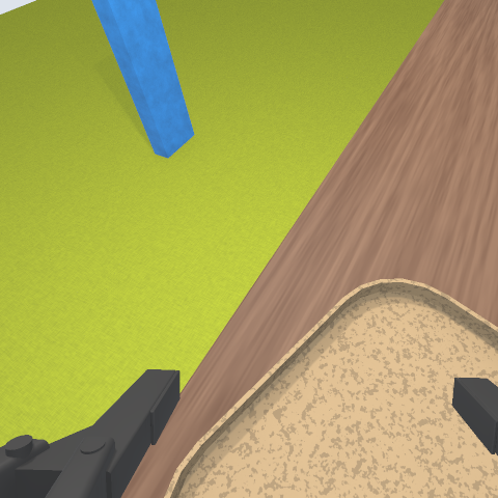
For the jaws to reach point (x=442, y=209), they need to travel 140mm to the right, 50mm up and 234mm forward.
In the tool frame, point (x=255, y=471) is offset from the fingertips by 28mm to the left, 101mm down and 84mm forward.
To bring the tool in line with point (x=469, y=267), nudge it right.
The gripper-frame vertical offset from the gripper line to point (x=469, y=267) comes out to 3mm up.
In the pointing direction, the distance still to close between the jaws and point (x=469, y=267) is 185mm.
